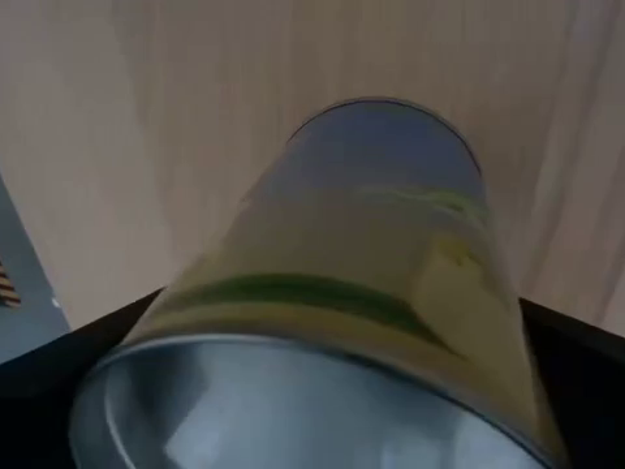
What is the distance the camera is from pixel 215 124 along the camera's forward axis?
0.430ft

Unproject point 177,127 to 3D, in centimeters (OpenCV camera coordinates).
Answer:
(-4.3, -3.4, 13.4)

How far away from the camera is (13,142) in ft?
0.498

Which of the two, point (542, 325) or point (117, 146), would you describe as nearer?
point (542, 325)

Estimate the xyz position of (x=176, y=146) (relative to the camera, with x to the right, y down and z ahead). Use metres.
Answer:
(-0.045, -0.029, 0.138)

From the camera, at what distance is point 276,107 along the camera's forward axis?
0.408ft

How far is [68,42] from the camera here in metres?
0.128

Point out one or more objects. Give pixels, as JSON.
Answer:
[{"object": "can", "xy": [367, 261]}]

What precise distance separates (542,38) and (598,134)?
4.0 centimetres

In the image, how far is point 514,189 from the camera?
0.166 meters

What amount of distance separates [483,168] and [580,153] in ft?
0.109

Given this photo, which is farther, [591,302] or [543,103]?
[591,302]

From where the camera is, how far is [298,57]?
0.116 m

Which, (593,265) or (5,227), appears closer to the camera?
(593,265)

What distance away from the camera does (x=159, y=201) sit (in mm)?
150

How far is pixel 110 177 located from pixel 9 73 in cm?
4.5

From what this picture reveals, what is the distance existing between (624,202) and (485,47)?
9.6 centimetres

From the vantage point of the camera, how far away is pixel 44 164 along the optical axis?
15.3cm
